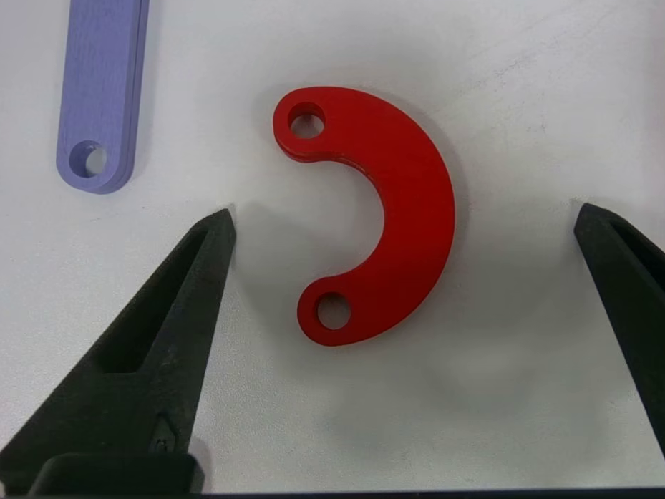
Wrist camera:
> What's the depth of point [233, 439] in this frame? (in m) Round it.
0.13 m
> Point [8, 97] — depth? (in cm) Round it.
14 cm
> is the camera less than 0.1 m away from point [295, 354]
No
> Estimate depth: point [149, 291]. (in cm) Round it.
9 cm
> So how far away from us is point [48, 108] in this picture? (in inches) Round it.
5 in
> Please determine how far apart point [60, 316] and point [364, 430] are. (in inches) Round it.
3 in
